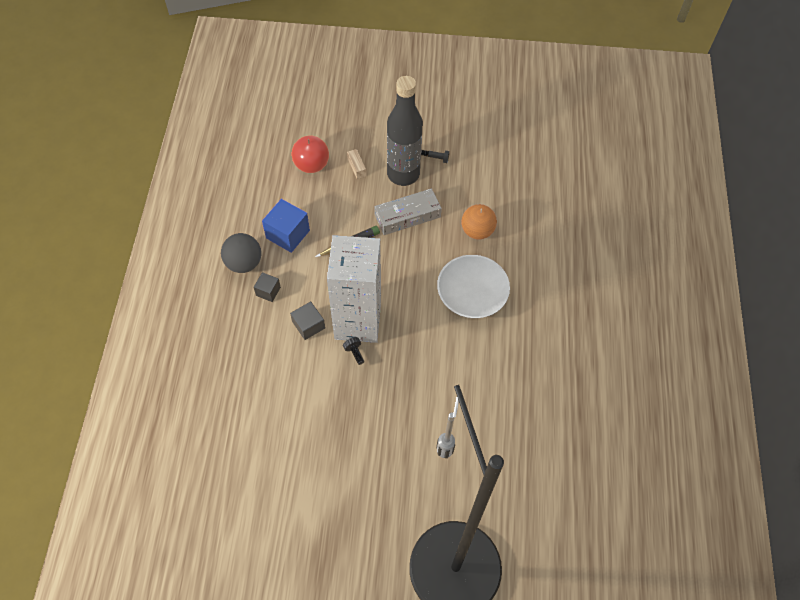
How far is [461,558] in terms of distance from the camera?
1081 mm

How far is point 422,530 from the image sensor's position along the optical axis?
3.952ft

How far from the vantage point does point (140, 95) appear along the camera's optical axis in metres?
2.595

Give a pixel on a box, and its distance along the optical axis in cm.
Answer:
[407, 211], 143.3 cm

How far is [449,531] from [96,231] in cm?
158.0

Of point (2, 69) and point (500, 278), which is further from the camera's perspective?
point (2, 69)

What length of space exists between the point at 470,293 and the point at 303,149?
0.389 meters

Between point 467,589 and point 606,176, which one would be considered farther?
point 606,176

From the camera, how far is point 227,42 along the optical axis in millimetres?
1655

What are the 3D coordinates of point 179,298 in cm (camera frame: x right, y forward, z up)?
(-36.6, 137.9, 0.2)

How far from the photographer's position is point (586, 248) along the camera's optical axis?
1.438m

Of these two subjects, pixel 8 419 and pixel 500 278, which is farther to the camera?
pixel 8 419

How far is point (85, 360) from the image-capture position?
7.104 ft

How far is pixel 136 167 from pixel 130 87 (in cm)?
31.8

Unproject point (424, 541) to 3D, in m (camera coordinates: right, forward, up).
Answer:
(0.035, 1.183, -0.344)

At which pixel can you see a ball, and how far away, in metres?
[241, 253], 1.351 metres

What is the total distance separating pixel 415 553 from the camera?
3.856 ft

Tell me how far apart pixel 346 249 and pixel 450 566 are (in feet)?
1.548

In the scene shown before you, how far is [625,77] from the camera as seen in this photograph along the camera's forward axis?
5.336 feet
